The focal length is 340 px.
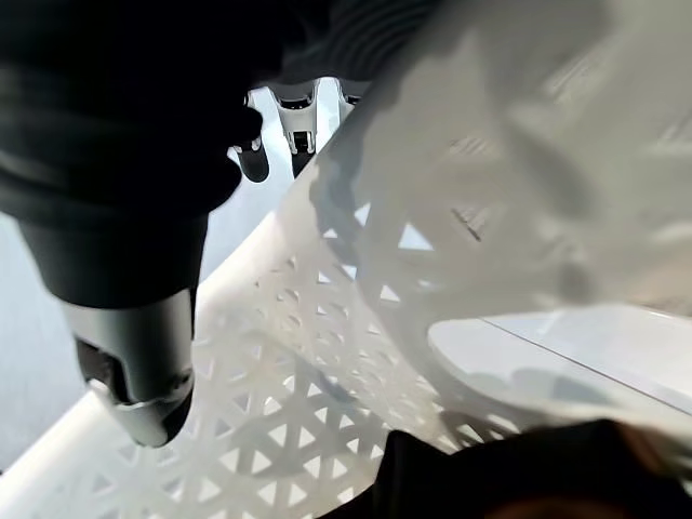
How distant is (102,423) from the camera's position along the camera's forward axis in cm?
15.8

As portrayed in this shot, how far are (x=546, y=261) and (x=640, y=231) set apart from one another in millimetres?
15

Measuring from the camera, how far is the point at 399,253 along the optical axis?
9.7 cm

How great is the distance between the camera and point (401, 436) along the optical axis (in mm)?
93

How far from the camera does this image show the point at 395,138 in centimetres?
7.6

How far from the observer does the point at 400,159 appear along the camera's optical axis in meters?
0.08

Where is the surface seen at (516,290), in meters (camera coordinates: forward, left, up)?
(0.093, -0.051, -0.004)

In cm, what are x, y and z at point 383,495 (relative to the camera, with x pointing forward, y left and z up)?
(9.0, -1.4, -5.8)

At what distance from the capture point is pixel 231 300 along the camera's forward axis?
0.17m

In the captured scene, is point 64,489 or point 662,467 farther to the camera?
point 64,489

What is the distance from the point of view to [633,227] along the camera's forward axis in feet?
0.20

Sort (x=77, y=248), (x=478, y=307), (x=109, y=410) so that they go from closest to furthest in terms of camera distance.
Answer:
(x=77, y=248) → (x=109, y=410) → (x=478, y=307)

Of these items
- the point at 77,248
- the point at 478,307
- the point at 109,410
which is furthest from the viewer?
the point at 478,307

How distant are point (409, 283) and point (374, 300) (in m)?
0.02

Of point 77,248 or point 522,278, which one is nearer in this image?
point 77,248

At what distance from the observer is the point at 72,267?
0.05m

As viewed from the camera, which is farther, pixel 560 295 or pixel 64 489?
pixel 64 489

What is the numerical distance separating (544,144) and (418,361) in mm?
92

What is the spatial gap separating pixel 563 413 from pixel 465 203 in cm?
6.8

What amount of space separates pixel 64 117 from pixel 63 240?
1.9 cm

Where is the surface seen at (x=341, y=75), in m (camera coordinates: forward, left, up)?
(0.068, -0.002, 0.040)

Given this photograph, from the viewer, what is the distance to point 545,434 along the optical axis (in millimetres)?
108

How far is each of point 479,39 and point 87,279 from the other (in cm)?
7.5
